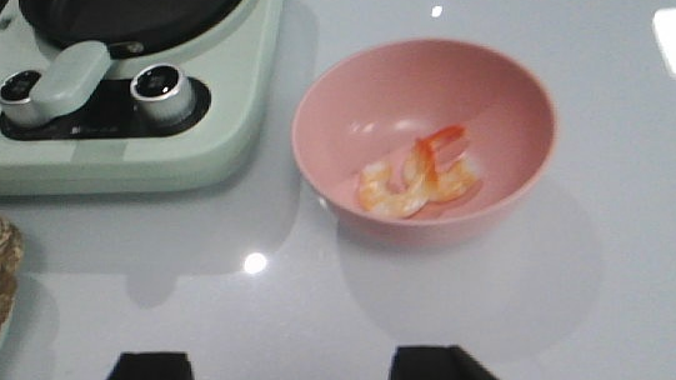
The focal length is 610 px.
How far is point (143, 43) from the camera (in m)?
0.381
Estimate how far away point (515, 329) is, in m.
0.304
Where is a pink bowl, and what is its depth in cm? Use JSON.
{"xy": [392, 94], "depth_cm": 36.5}
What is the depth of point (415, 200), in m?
0.339
